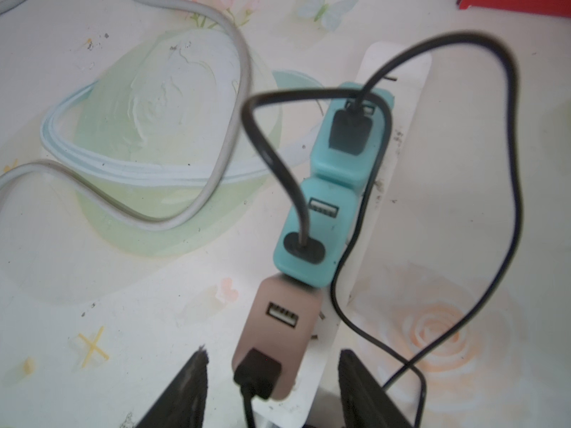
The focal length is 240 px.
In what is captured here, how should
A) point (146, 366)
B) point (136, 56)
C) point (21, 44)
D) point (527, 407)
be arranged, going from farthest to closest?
point (21, 44) → point (136, 56) → point (146, 366) → point (527, 407)

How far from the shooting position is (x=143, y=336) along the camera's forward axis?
17.2 centimetres

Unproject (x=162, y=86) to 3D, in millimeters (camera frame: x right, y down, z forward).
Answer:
(-110, -106, 212)

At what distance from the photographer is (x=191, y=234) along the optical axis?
0.182 metres

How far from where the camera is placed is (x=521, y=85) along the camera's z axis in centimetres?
16.9

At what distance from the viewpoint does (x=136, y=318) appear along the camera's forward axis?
0.176 metres

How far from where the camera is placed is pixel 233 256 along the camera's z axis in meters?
0.174

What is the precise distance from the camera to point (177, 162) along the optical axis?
7.70 inches

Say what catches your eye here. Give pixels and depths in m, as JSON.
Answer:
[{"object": "white power strip", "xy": [408, 111], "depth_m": 0.162}, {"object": "pink adapter", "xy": [281, 314], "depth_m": 0.095}]

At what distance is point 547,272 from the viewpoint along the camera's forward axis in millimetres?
147

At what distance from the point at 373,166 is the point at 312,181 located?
0.036 m

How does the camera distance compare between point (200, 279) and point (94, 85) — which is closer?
point (200, 279)

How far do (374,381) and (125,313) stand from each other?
0.186 m

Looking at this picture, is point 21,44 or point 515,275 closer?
point 515,275

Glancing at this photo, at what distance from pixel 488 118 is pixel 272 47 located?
16.3 centimetres

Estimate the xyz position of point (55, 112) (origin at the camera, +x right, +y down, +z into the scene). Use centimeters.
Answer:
(-22.7, -9.4, 22.7)

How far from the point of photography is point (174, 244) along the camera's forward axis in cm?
18.2

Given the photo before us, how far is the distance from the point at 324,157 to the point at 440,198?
0.333 feet
